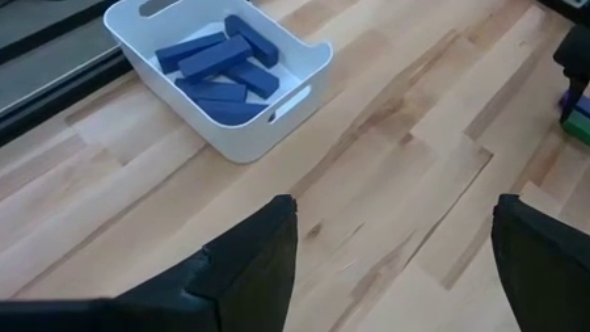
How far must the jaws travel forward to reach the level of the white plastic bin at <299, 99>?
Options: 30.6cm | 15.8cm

30.6cm

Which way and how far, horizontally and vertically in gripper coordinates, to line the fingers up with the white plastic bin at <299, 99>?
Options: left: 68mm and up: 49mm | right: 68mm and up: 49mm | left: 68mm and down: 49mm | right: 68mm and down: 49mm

left: 68mm and down: 49mm

